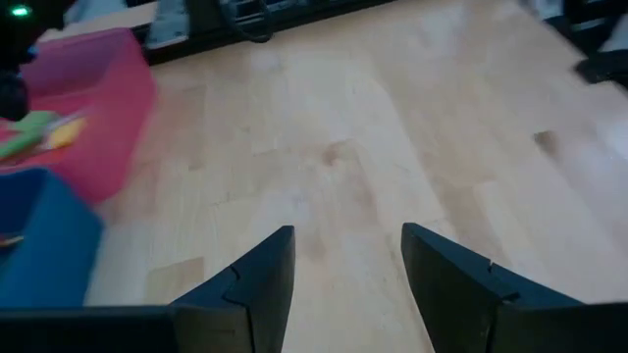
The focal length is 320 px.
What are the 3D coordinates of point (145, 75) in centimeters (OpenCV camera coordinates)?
(-19.2, -11.6, 35.4)

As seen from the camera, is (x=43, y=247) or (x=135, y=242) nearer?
(x=43, y=247)

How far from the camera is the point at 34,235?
202 millimetres

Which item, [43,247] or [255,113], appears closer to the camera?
[43,247]

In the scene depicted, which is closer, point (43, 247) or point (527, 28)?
point (43, 247)

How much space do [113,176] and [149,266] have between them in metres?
0.10

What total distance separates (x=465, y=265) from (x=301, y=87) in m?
0.29

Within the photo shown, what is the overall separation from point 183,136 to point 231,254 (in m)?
0.15

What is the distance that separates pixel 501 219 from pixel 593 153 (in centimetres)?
9.4

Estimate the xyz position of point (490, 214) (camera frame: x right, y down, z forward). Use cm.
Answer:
(12.4, 2.5, 22.7)

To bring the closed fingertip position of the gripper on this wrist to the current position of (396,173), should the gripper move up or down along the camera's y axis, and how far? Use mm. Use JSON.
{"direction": "up", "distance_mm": 24}

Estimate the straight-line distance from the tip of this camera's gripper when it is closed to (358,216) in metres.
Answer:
0.14

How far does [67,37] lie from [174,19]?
0.402 feet

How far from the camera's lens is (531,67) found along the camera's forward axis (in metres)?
0.30

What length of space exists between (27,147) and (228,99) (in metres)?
0.23

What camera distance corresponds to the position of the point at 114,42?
356mm

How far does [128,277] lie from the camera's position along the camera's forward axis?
24.6 centimetres

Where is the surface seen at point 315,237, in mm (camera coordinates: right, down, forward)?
(-1, 44, 239)

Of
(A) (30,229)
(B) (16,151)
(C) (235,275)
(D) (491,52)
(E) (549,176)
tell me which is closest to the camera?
(C) (235,275)

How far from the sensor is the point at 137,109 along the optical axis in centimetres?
33.5

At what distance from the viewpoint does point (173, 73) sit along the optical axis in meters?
0.39

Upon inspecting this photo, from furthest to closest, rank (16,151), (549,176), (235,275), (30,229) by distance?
1. (16,151)
2. (549,176)
3. (30,229)
4. (235,275)

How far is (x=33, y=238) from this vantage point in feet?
0.66

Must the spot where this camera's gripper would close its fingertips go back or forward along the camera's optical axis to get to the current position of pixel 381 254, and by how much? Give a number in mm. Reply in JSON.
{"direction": "forward", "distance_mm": 114}

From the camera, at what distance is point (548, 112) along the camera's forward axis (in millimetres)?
267

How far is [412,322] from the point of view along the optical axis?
197 millimetres

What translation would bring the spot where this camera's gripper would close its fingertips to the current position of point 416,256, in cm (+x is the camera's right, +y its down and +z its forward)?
(1.9, 0.3, -1.7)
